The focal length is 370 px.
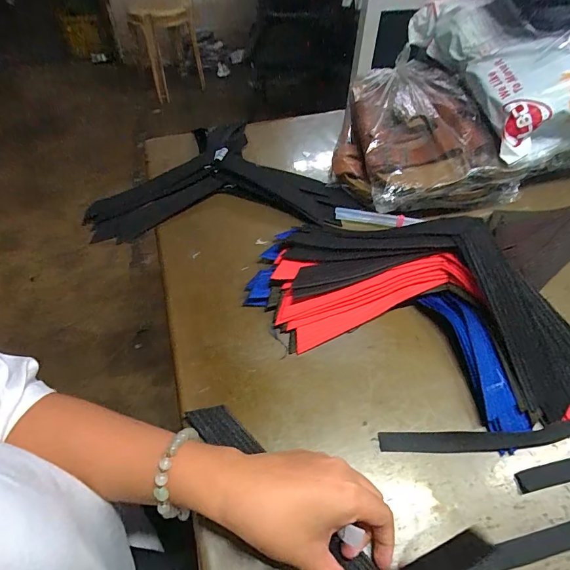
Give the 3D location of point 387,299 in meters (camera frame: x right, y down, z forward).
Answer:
(0.109, 0.016, 0.395)

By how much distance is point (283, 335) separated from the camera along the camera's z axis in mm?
386

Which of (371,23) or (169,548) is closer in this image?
(169,548)

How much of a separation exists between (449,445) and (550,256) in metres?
0.28

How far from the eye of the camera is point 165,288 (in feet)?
1.40

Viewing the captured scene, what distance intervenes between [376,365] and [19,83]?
14.10 inches

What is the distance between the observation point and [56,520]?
20.3 centimetres

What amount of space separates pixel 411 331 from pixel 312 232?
0.521 feet

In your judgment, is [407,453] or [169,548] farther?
[169,548]

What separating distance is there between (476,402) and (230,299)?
26.5cm

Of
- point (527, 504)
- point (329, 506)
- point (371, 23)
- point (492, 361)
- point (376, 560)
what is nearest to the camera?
point (329, 506)

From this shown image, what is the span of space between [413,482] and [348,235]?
0.846ft

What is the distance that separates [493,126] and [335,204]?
21.9cm

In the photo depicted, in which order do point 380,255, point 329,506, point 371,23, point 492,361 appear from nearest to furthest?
point 329,506
point 492,361
point 380,255
point 371,23

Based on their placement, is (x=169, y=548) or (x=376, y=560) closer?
(x=376, y=560)

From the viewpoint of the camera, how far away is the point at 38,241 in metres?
0.42

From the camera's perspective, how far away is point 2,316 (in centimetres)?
46.2

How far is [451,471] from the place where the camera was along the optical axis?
311 millimetres

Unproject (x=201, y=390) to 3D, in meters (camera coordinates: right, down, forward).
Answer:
(-0.078, 0.098, 0.346)

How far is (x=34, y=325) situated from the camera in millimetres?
467

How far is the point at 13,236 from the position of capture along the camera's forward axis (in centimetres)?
40.7

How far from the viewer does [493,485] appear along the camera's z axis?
0.30 m

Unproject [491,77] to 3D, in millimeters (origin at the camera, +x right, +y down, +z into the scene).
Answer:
(266, -267, 478)
